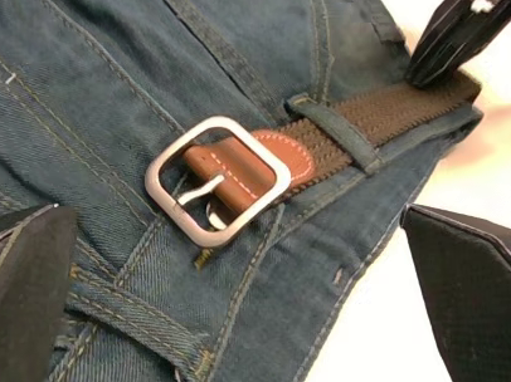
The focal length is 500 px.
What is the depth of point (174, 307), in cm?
15.4
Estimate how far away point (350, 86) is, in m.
0.260
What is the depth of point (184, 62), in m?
0.212
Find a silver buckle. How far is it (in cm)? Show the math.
Position in the image: (173, 206)
Opposite edges: (172, 218), (257, 141)
Apparent span = sqrt((257 - 172)^2 + (218 - 141)^2) = 115 px
True span ≈ 4.2 cm
Depth = focal length * true span / apparent span = 500 * 4.2 / 115 = 18.3 cm
